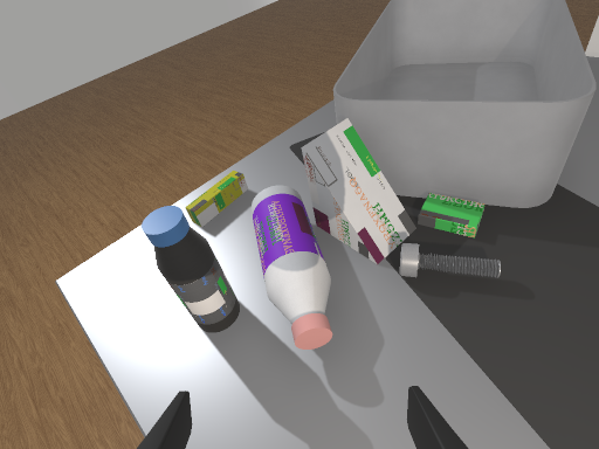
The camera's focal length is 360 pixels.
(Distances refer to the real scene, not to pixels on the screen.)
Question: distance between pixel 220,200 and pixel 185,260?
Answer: 7.4 inches

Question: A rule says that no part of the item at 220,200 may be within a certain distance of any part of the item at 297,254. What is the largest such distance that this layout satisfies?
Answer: 2.7 inches

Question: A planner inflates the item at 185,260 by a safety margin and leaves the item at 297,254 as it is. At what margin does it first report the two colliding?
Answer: 1.2 inches

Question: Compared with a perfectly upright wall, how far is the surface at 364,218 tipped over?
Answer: 40°

